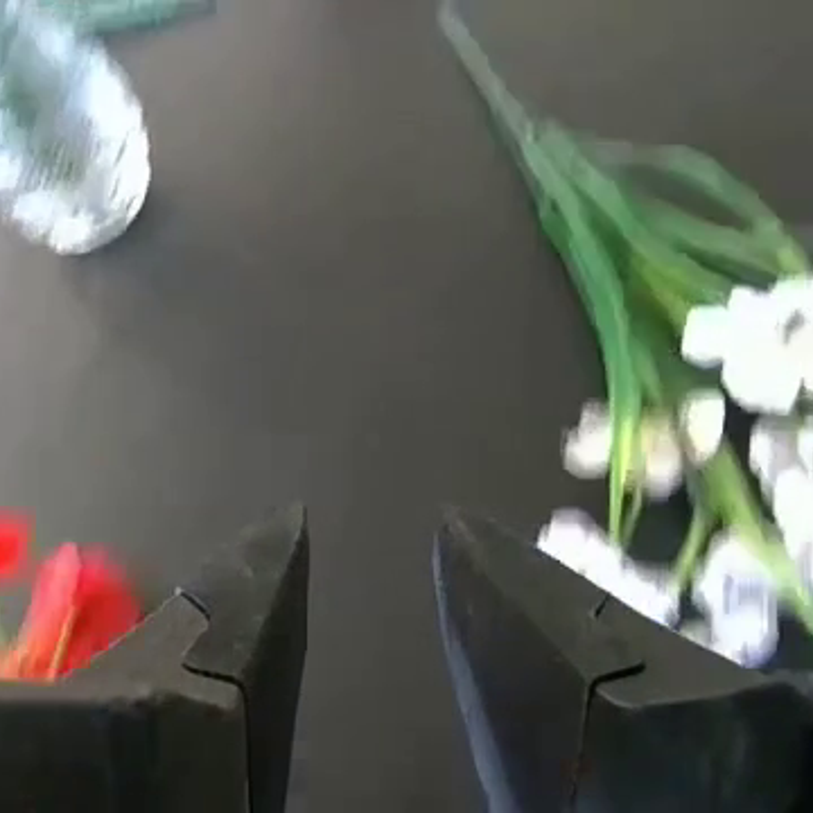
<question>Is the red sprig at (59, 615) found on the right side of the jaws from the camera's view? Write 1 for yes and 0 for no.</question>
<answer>0</answer>
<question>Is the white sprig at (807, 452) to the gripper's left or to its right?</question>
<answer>Right</answer>
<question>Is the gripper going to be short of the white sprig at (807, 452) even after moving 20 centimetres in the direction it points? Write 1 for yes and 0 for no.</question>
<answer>0</answer>
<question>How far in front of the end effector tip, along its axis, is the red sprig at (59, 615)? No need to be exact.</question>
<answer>0.07 metres</answer>
